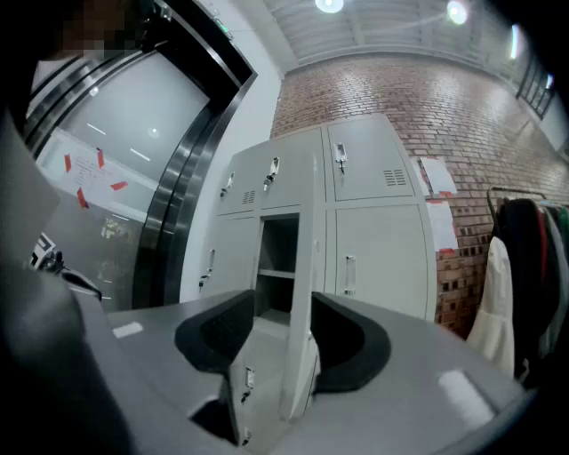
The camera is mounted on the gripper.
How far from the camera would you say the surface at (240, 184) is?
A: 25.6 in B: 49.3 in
A: 25.6 in
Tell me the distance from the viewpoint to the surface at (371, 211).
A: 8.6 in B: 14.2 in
B: 14.2 in
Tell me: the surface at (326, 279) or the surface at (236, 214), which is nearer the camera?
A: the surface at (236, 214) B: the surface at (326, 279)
B: the surface at (326, 279)
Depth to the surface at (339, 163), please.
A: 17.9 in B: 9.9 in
A: 17.9 in
